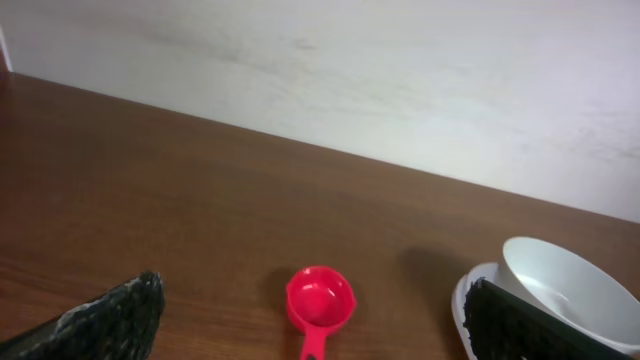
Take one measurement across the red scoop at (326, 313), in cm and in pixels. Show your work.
Real size ≈ 5.5 cm
Endpoints: (288, 313), (352, 313)
Apparent size = 352 - 288 = 64 px
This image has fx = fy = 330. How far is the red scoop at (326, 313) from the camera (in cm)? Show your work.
Distance from the camera = focal length * real size / apparent size = 330 * 5.5 / 64 = 28.4 cm
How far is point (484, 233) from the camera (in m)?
0.49
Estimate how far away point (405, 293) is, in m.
0.34
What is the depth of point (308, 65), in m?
0.56
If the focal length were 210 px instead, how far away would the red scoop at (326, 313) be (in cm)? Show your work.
Distance from the camera = focal length * real size / apparent size = 210 * 5.5 / 64 = 18.0 cm
